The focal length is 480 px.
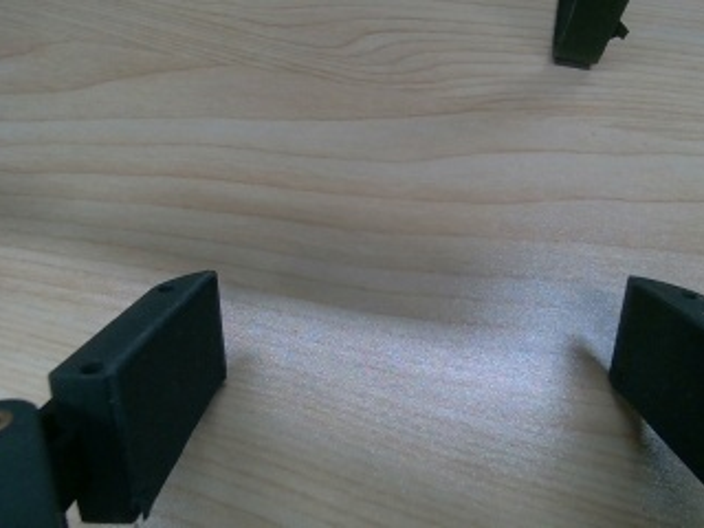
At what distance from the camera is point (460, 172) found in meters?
0.161

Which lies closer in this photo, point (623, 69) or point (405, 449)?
point (405, 449)

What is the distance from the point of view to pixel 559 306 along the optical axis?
0.139m

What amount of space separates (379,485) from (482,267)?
0.069 m

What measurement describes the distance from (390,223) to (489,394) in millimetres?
61

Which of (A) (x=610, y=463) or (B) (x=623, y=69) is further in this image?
(B) (x=623, y=69)

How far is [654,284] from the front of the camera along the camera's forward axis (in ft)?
0.292

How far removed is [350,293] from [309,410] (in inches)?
1.41

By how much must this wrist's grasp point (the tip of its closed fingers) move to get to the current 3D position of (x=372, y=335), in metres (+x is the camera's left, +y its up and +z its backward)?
(0.008, -0.014, -0.026)

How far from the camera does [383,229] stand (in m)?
0.154

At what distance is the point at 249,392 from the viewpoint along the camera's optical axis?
0.378ft

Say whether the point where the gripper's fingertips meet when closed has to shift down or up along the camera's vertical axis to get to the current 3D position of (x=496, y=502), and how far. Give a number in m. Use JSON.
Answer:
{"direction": "down", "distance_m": 0.053}

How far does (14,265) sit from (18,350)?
30mm

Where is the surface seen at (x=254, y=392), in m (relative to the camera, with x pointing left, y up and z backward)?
(0.023, -0.031, -0.115)

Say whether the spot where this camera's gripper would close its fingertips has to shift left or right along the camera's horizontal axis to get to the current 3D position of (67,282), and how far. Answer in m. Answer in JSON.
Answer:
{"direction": "left", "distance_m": 0.103}

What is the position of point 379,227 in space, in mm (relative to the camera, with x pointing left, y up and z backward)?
(-9, 12, -154)

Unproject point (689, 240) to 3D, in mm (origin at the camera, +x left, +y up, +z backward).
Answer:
(-105, 7, -143)

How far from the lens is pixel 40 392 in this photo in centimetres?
13.4

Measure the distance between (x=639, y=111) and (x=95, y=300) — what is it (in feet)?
0.637

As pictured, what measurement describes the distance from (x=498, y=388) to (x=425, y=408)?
0.068 ft

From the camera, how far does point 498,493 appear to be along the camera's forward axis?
0.383 feet

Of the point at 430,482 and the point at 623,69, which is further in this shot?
the point at 623,69

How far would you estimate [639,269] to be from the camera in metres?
0.140

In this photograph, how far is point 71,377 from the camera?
0.066 metres

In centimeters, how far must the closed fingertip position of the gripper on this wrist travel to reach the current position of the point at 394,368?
3.1
